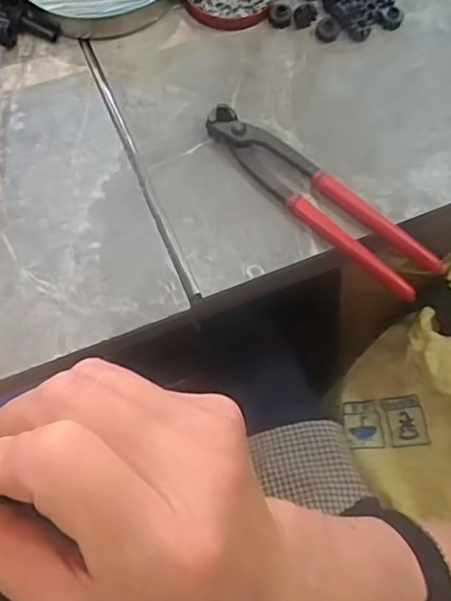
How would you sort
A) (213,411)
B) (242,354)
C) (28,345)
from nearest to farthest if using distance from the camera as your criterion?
(213,411) < (28,345) < (242,354)

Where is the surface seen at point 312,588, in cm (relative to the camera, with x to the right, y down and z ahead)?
(3.1, 10.3, 21.1)

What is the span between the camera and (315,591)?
0.212 m

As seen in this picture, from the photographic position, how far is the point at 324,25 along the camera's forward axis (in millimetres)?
485

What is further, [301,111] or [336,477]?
[336,477]

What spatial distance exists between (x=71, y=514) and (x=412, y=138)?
408mm

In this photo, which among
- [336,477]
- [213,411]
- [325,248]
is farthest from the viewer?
[336,477]

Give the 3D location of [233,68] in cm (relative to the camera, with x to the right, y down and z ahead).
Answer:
(0.6, -19.3, 47.6)

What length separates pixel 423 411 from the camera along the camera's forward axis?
22.80 inches

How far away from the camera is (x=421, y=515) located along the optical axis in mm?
573

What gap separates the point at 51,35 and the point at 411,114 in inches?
11.83

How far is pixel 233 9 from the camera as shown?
0.480 meters

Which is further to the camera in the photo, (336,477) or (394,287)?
(336,477)

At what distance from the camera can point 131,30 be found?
46.9 centimetres

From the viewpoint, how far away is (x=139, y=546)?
138mm

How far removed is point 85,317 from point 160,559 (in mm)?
275

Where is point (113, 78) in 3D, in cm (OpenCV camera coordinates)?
(-9.1, -18.0, 45.9)

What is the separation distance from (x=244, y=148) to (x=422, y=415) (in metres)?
0.322

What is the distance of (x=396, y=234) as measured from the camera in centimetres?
42.1

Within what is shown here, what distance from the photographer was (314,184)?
43.7 centimetres

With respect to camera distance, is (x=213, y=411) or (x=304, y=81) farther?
(x=304, y=81)

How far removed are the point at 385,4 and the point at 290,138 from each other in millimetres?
150

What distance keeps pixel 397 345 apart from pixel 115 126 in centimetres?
35.5
